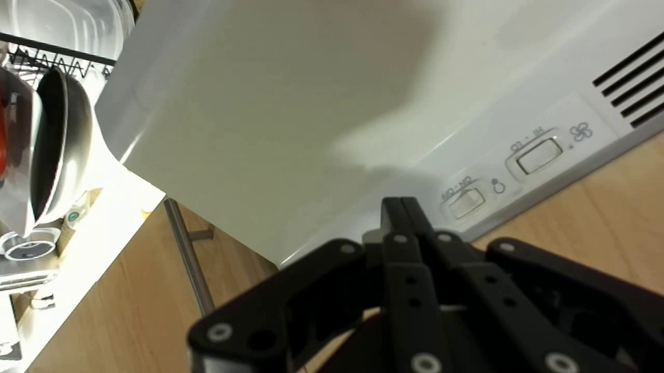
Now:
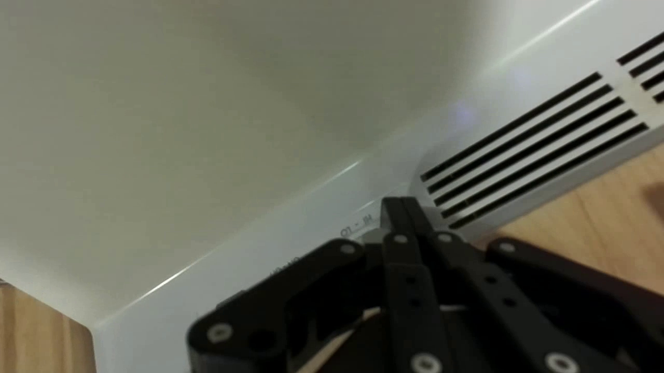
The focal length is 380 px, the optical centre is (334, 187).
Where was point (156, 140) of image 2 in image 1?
[348, 92]
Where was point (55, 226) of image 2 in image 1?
[263, 181]
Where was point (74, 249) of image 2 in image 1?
[274, 198]
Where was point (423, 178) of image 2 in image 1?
[596, 83]
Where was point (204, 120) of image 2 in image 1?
[389, 67]
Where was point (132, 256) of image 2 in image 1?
[316, 198]
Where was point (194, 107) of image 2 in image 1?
[382, 56]
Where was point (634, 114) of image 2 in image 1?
out of view
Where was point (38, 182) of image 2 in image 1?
[256, 145]
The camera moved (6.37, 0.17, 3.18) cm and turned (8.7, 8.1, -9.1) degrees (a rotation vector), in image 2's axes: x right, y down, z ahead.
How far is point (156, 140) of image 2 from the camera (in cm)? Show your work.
Same point in image 1: (348, 92)
Lens distortion: small
Corrected for the turn = (348, 92) rotated by (-8.7, -8.1, 9.1) degrees = (305, 150)
Disparity in x = 305 - 156 = 149 px
Pixels from centre = 305 - 334 = -29 px
Depth = (focal length · move right - pixels from centre · move ahead) / disparity = (380 · 6.37 - (-29) · 3.18) / 149 = (2420.6 - (-92.22)) / 149 = 2512.82 / 149 = 16.9 cm
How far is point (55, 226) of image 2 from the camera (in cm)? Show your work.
Same point in image 1: (263, 181)
Lens distortion: small
Corrected for the turn = (263, 181) rotated by (-8.7, -8.1, 9.1) degrees = (202, 224)
Disparity in x = 202 - 55 = 147 px
Pixels from centre = 202 - 334 = -132 px
Depth = (focal length · move right - pixels from centre · move ahead) / disparity = (380 · 6.37 - (-132) · 3.18) / 147 = (2420.6 - (-419.76)) / 147 = 2840.36 / 147 = 19.3 cm
